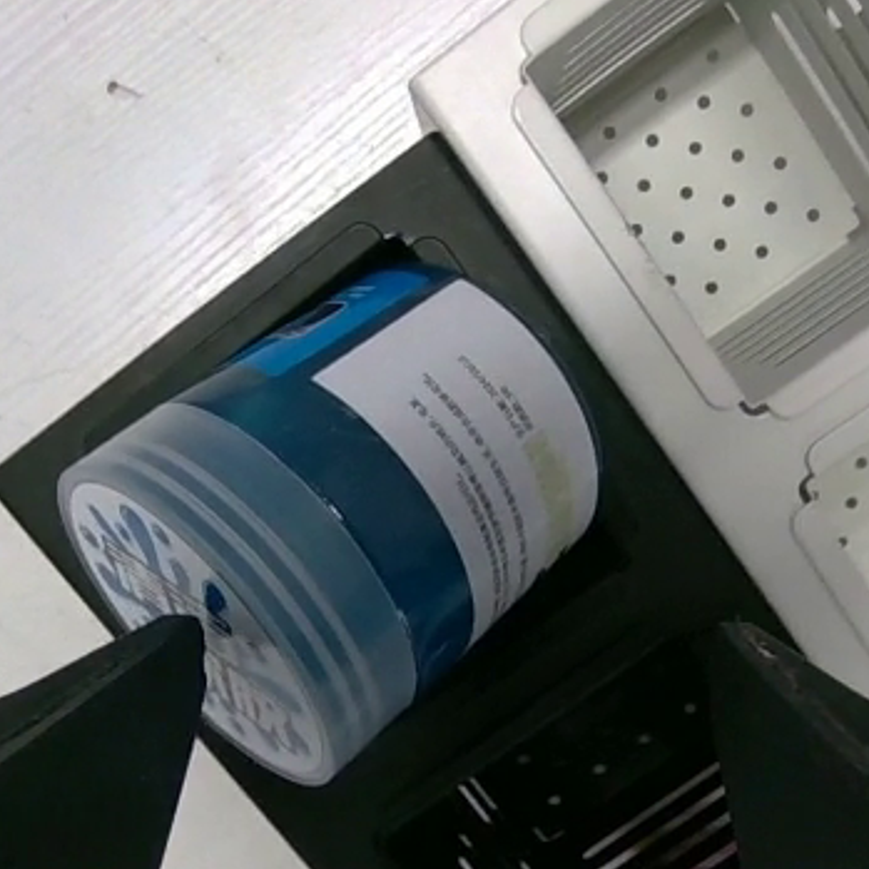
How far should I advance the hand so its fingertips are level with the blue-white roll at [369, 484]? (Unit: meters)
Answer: 0.012m.
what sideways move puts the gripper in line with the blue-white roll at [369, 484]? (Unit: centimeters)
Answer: Left by 1.1cm.
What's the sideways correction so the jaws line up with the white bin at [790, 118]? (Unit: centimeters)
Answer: Right by 9.1cm.
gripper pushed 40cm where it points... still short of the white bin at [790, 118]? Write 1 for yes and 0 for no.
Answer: 0
